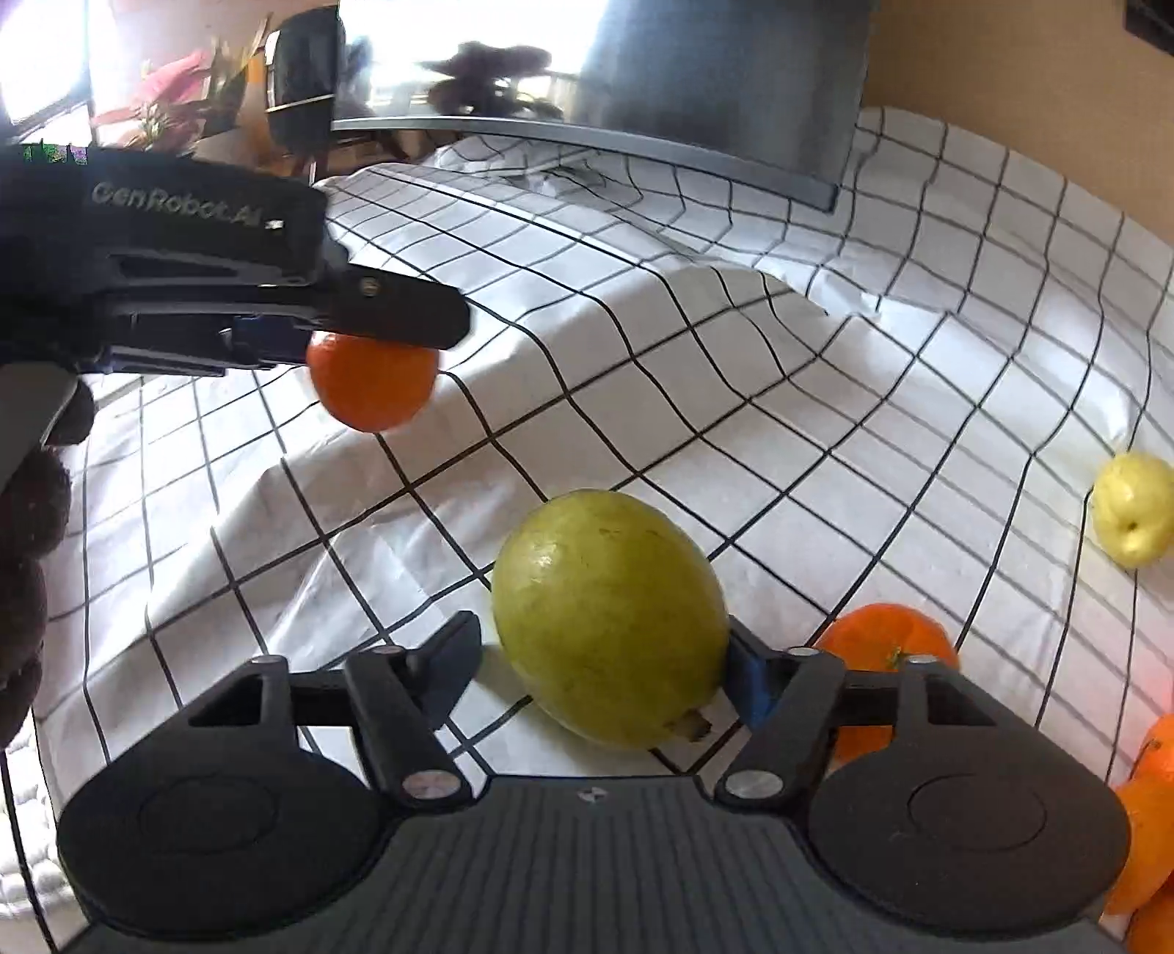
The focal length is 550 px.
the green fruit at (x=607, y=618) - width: 5.2 centimetres
